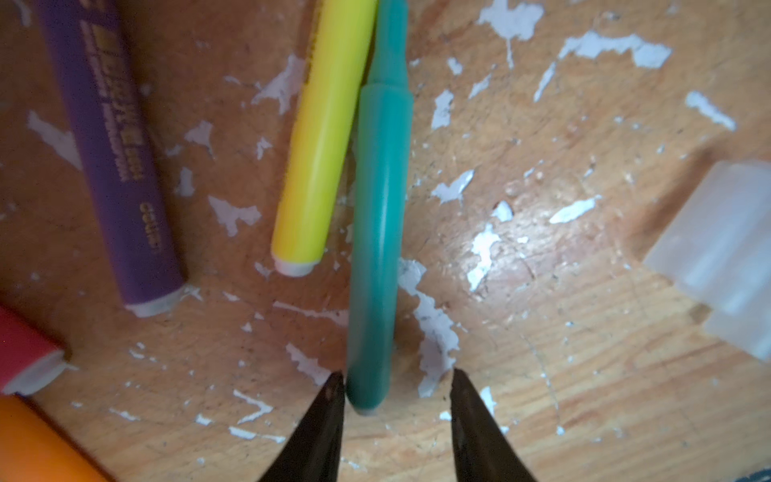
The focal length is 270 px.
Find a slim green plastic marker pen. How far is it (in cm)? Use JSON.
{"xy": [386, 97], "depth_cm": 7.0}
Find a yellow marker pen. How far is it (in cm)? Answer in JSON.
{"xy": [341, 35], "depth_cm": 6.9}
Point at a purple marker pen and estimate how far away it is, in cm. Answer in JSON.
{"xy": [81, 24], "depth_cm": 6.8}
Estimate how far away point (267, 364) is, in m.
0.10
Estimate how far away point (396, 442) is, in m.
0.11
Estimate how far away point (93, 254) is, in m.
0.09
